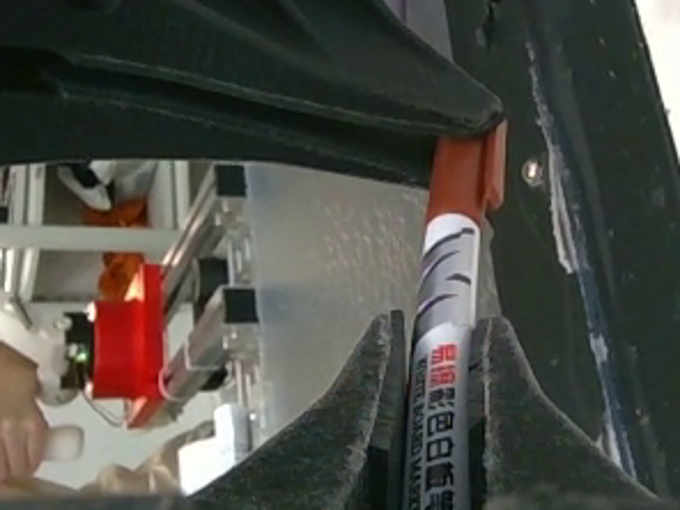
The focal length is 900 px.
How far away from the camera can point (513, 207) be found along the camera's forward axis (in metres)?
0.385

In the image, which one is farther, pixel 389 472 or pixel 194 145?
pixel 194 145

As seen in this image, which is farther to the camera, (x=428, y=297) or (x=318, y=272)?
(x=318, y=272)

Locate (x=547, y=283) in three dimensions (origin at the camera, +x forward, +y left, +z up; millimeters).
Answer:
(359, -84, -12)

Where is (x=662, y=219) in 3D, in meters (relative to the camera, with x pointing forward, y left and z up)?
(0.298, -0.111, 0.012)

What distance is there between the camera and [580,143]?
343 millimetres

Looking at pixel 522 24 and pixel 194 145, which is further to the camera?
pixel 522 24

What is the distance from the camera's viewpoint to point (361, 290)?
21.97 inches

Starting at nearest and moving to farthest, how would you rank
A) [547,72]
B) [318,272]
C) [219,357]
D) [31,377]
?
[547,72] → [318,272] → [219,357] → [31,377]

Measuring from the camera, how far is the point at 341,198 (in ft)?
1.957

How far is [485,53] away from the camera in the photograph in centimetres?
41.0

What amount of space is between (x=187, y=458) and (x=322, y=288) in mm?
316

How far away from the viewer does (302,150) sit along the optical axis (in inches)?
6.95

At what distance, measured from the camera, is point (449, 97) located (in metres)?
0.177

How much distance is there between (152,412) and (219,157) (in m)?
0.925

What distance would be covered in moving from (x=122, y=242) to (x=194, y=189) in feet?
0.691

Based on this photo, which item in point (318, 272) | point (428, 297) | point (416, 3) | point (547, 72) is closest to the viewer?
point (428, 297)

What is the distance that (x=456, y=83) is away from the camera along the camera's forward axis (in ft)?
0.595

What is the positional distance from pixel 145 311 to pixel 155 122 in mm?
886

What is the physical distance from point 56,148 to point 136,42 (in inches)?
1.03

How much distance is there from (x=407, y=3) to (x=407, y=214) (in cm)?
11.7

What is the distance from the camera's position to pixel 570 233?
1.132 ft

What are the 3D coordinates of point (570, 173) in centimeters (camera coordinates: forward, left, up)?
(34.7, -9.1, 3.2)
